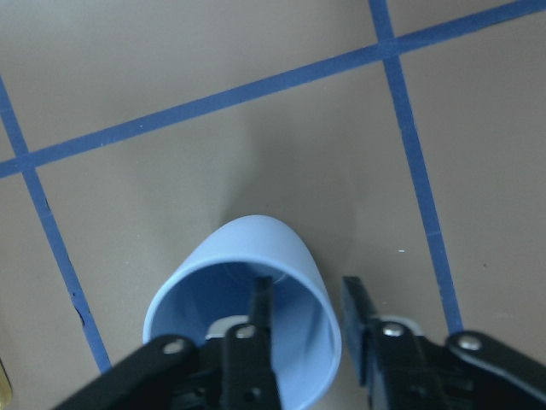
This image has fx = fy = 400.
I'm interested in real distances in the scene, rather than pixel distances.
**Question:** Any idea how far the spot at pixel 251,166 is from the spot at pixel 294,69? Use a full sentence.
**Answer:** In the real scene, the spot at pixel 251,166 and the spot at pixel 294,69 are separated by 6.4 cm, point to point.

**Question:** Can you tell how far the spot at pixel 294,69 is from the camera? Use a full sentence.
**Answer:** The camera sees the spot at pixel 294,69 at a depth of 23.9 cm.

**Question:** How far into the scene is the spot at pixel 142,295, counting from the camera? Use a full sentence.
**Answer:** The estimated depth of the spot at pixel 142,295 from the camera is 27.0 cm.

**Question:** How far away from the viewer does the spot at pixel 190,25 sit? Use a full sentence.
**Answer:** The picture puts the spot at pixel 190,25 at a depth of 23.8 cm.

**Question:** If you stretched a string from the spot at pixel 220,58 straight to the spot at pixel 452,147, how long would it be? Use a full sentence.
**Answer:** The direct distance between the spot at pixel 220,58 and the spot at pixel 452,147 works out to 15.1 cm.

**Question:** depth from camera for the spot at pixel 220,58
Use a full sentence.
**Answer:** The camera is separated from the spot at pixel 220,58 by 24.1 cm.

